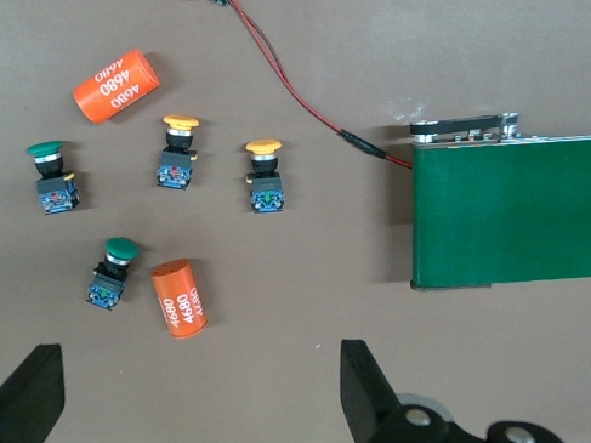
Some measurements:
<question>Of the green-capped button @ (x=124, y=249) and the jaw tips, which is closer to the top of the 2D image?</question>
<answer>The green-capped button @ (x=124, y=249) is nearer the top of the 2D image than the jaw tips.</answer>
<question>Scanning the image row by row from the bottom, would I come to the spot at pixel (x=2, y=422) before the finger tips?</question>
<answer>Yes.</answer>
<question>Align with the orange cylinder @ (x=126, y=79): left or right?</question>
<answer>I'm going with left.</answer>
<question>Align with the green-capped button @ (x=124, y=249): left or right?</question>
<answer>I'm going with left.</answer>
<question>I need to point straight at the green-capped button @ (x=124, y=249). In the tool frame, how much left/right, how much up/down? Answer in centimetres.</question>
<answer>You'd move 11.7 centimetres left and 5.6 centimetres down.</answer>
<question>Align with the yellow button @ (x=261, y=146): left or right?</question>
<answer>I'm going with right.</answer>
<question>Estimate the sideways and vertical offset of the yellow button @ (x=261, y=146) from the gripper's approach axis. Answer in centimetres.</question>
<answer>The sideways and vertical offset from the gripper's axis to the yellow button @ (x=261, y=146) is 3.9 centimetres right and 6.3 centimetres up.</answer>
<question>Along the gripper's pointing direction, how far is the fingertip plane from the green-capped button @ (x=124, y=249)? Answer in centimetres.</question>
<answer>37.4 centimetres forward.</answer>
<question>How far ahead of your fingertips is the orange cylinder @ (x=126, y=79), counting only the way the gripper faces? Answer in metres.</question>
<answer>0.332 metres forward.</answer>
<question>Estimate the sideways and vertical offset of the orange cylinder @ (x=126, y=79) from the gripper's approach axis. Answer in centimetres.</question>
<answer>Move the gripper 10.1 centimetres left and 13.2 centimetres up.</answer>
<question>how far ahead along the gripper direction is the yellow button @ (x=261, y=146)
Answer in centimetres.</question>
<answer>Still 35.4 centimetres.</answer>
